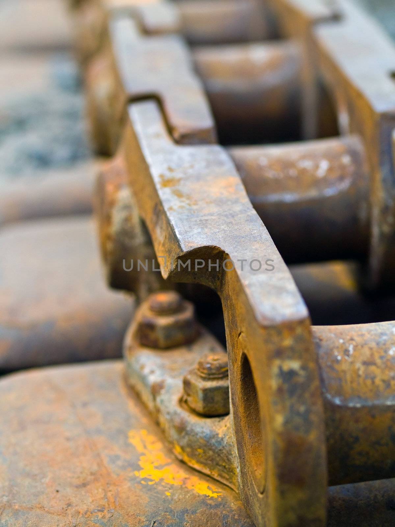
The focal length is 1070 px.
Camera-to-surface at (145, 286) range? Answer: roughly 62.2 cm
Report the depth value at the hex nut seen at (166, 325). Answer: roughly 58.3 cm
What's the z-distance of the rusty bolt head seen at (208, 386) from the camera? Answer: roughly 51.3 cm
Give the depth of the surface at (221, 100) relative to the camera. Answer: roughly 75.5 cm
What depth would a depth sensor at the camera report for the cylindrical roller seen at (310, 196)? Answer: roughly 59.7 cm
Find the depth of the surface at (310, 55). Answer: roughly 75.3 cm
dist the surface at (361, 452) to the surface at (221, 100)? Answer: roughly 36.9 cm
